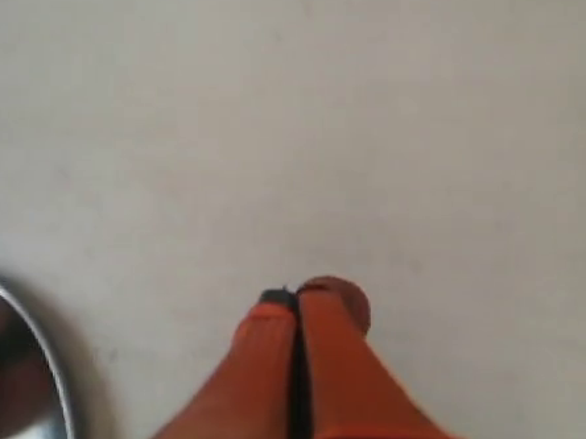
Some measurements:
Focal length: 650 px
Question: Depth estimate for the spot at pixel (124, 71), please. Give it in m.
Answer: It's about 0.427 m away.

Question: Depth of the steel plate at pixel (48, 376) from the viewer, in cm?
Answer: Roughly 35.7 cm from the viewpoint.

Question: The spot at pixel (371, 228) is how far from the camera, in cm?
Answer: It's roughly 34.5 cm from the lens.

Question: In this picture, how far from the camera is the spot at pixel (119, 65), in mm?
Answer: The spot at pixel (119, 65) sits about 431 mm away.

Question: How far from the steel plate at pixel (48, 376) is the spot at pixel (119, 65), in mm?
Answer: About 200 mm apart.

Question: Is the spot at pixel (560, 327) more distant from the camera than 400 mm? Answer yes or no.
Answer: no

